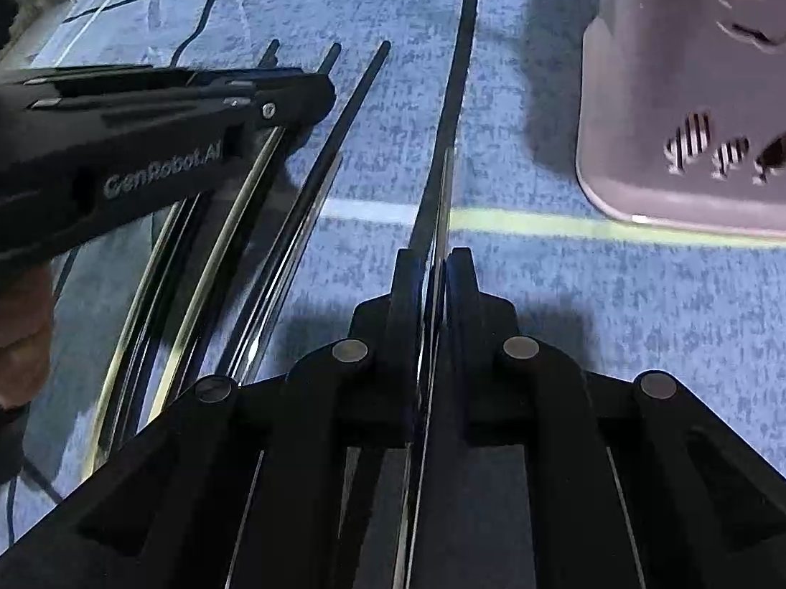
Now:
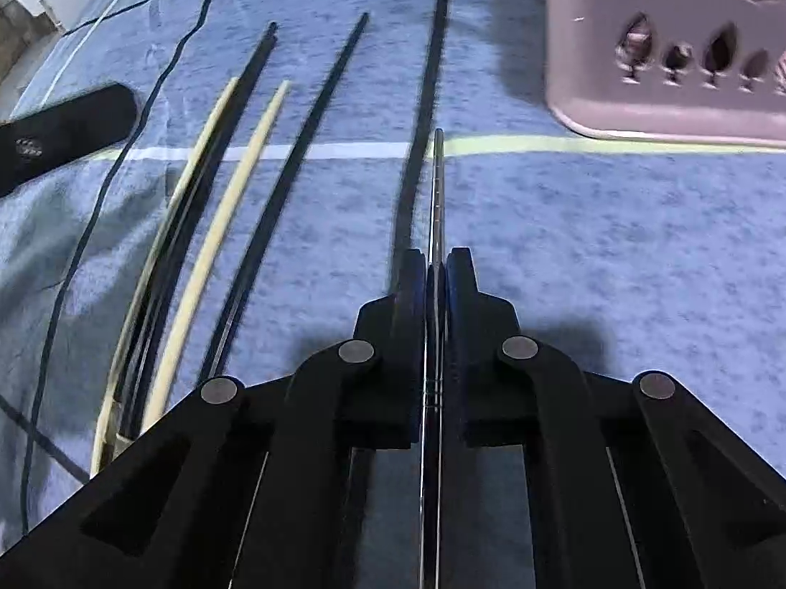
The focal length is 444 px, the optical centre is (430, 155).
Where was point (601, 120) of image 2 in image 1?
[634, 205]
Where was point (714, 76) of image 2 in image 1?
[766, 172]
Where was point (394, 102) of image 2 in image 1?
[404, 156]
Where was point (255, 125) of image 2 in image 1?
[250, 163]
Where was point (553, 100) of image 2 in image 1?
[582, 172]
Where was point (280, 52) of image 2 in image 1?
hidden
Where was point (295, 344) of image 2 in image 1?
hidden
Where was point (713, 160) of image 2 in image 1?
[747, 257]
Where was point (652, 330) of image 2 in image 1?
hidden
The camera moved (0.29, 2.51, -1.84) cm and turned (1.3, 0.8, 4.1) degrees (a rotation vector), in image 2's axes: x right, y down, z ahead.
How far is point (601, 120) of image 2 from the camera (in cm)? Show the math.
Same point in image 1: (634, 205)
Lens distortion: too large to triangulate
Depth by eye ≈ 14.1 cm
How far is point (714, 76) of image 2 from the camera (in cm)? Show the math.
Same point in image 1: (766, 172)
Lens distortion: too large to triangulate
Depth by eye ≈ 11.7 cm
